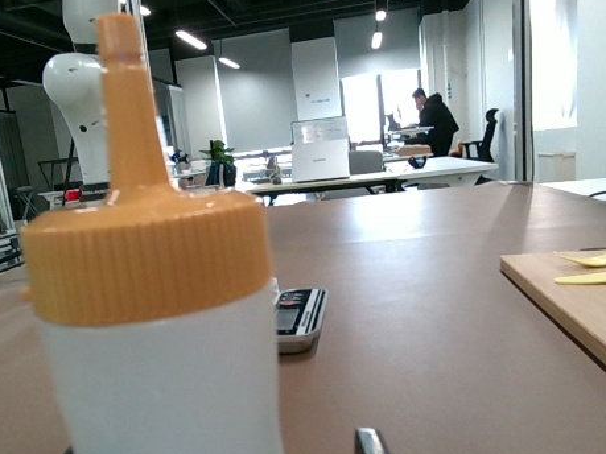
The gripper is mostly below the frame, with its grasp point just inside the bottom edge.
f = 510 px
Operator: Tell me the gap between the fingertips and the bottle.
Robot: 0.091 m
